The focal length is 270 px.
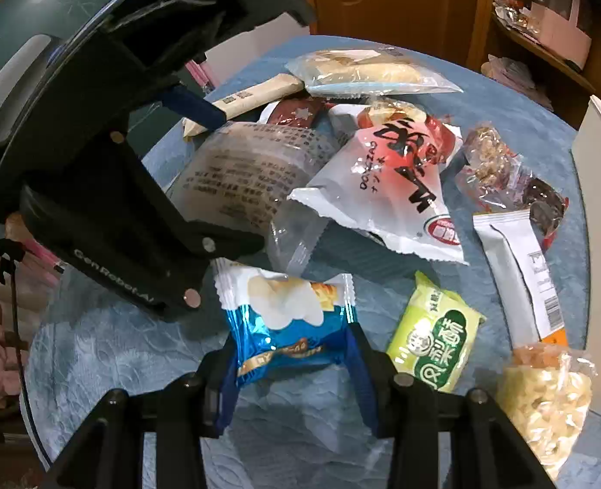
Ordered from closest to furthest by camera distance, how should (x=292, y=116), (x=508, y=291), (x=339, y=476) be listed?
(x=339, y=476) < (x=508, y=291) < (x=292, y=116)

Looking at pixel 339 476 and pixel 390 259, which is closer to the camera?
pixel 339 476

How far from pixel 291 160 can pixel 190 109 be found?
8.3 cm

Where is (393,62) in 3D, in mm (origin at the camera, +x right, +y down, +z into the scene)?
(85, -167, 188)

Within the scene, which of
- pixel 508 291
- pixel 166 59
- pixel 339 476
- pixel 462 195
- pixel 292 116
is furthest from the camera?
pixel 292 116

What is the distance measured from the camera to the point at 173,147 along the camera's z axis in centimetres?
23.1

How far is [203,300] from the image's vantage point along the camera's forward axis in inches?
5.96

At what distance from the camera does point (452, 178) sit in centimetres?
17.4

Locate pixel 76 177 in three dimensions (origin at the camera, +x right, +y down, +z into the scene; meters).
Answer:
(-0.076, -0.024, 0.064)

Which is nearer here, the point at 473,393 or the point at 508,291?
the point at 473,393

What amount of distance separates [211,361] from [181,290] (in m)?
0.033

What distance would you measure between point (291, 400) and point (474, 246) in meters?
0.146

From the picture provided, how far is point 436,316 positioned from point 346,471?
0.094m

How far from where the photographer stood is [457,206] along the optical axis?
16.2 centimetres

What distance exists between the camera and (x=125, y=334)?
0.146 m

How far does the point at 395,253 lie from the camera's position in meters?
0.151

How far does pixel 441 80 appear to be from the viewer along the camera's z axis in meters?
0.174

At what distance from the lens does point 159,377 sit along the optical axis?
13.0 cm

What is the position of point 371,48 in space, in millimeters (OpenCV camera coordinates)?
(77, -214, 222)

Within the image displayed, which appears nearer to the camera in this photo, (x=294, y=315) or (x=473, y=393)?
(x=473, y=393)

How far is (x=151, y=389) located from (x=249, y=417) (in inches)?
2.63

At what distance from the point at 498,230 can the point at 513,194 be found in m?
0.054

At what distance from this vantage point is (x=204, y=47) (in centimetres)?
5.7
